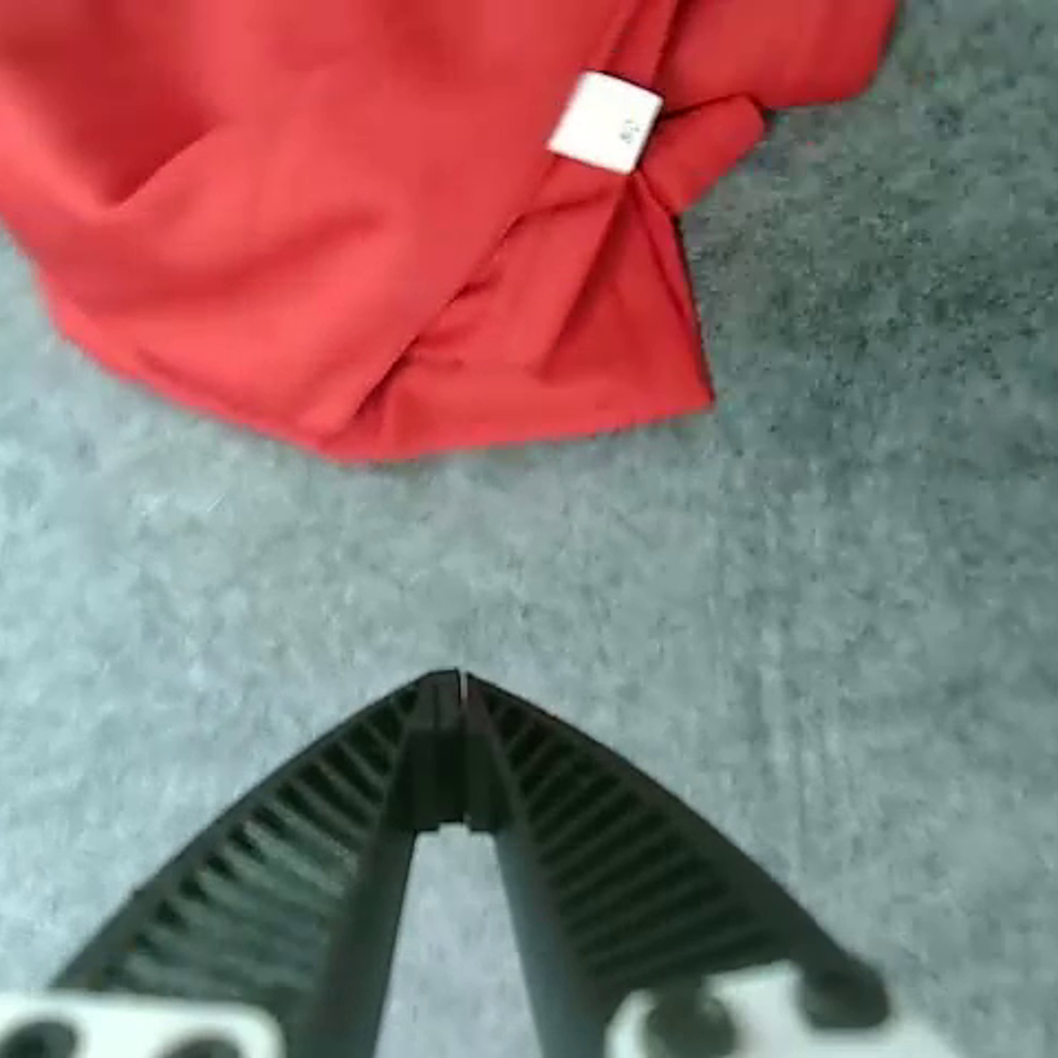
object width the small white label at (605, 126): 1.5 cm
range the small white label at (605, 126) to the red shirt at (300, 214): 5.8 cm
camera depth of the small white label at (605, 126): 18.0 cm
